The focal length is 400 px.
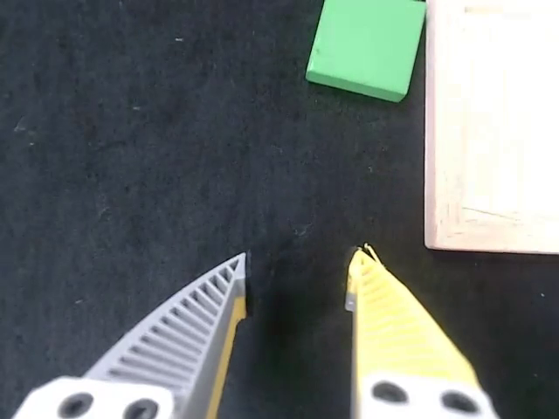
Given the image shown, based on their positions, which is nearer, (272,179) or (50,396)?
(50,396)

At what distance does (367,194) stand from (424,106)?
0.04 metres

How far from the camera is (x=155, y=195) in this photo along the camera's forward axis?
13.8 centimetres

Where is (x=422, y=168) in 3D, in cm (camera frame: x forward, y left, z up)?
(13.9, -5.3, 1.3)

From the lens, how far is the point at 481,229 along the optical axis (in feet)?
0.44

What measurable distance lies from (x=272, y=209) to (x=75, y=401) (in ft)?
0.27

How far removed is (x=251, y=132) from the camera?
0.460ft

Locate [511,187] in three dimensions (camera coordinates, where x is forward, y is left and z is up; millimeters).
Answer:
(136, -82, 6)

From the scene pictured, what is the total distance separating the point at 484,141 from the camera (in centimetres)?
13.7

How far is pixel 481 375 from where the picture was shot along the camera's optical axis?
5.20 inches

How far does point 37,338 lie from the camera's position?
0.13 m

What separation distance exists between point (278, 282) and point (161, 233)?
4.4cm

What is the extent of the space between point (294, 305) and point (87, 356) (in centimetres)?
7.1

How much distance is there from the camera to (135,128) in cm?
14.1

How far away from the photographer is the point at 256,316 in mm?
134

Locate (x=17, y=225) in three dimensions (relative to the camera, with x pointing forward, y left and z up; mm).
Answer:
(137, 87, -7)

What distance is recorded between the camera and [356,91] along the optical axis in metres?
0.14

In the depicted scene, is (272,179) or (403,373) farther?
(272,179)

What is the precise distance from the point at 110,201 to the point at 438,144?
0.375ft

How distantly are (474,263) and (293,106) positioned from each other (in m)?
0.08

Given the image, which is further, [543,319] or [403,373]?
[543,319]
